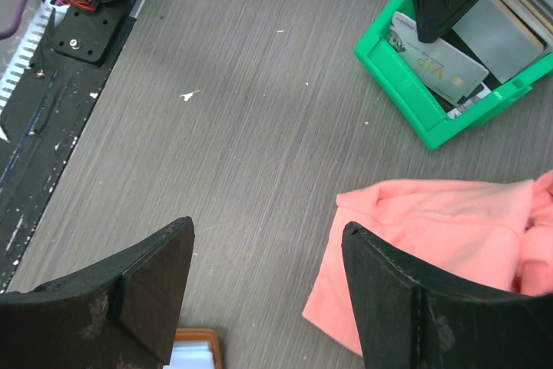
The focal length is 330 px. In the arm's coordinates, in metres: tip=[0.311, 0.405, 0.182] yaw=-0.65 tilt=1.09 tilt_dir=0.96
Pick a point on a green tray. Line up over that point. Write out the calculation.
Green tray: pixel (435, 127)
Spot straight below the gripper: (281, 246)
Gap right in the picture ≈ 0.131 m
Gap up in the picture ≈ 0.095 m
Picture right, in the arm's axes = (cos(yaw), sin(yaw)) = (cos(-0.65), sin(-0.65)) = (0.796, -0.605)
Picture up, in the arm's axes = (-sin(yaw), cos(yaw)) = (0.605, 0.796)
Move = gap right * picture right + gap up * picture up = 0.131 * (0.796, -0.605) + 0.095 * (0.605, 0.796) = (0.162, -0.004) m
New position = tip + move = (0.311, 0.405) + (0.162, -0.004) = (0.473, 0.401) m
Length of the move = sqrt(0.162^2 + (-0.004)^2) = 0.162 m
Lined up before moving (within 0.02 m)? 0.162 >= 0.02, so no
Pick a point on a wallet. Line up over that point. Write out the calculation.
Wallet: pixel (189, 334)
Spot straight below the gripper: (281, 246)
Gap right in the picture ≈ -0.080 m
Gap up in the picture ≈ -0.077 m
Picture right, in the arm's axes = (cos(yaw), sin(yaw)) = (cos(-0.65), sin(-0.65)) = (0.796, -0.605)
Picture up, in the arm's axes = (-sin(yaw), cos(yaw)) = (0.605, 0.796)
Move = gap right * picture right + gap up * picture up = -0.080 * (0.796, -0.605) + (-0.077) * (0.605, 0.796) = (-0.110, -0.013) m
New position = tip + move = (0.311, 0.405) + (-0.110, -0.013) = (0.201, 0.392) m
Length of the move = sqrt((-0.110)^2 + (-0.013)^2) = 0.111 m
Lined up before moving (within 0.02 m)? 0.111 >= 0.02, so no
